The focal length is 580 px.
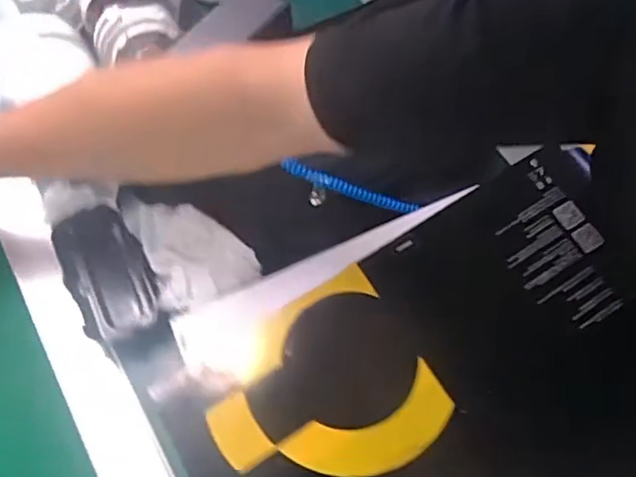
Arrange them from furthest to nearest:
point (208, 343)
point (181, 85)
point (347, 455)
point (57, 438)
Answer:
point (57, 438), point (208, 343), point (347, 455), point (181, 85)

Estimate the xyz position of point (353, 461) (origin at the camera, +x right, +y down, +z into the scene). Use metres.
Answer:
(0.024, 0.146, 0.380)

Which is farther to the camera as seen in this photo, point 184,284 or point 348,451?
point 184,284

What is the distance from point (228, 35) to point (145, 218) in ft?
0.661

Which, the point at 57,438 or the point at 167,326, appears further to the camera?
the point at 57,438

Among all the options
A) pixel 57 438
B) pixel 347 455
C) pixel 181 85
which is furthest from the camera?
pixel 57 438

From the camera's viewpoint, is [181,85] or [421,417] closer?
[181,85]

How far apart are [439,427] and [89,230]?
11.71 inches

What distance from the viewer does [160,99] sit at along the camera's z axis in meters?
0.310

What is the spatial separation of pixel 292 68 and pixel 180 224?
0.171m

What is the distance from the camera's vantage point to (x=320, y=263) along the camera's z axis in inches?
17.31

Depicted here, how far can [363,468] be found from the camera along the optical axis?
37.7cm

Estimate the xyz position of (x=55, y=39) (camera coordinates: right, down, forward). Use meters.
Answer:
(-0.205, -0.156, 0.466)

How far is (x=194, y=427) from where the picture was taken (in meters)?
0.479

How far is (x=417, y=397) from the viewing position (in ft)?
1.305

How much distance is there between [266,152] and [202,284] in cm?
14.0

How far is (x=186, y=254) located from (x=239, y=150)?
0.416 ft

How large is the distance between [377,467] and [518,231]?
20.3 cm

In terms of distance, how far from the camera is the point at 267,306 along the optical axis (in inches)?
17.17

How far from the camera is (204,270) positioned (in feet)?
1.399

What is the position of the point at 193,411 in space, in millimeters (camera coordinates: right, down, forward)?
(-101, 142, 479)

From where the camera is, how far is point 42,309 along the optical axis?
0.455m

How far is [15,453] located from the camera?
53.5 cm
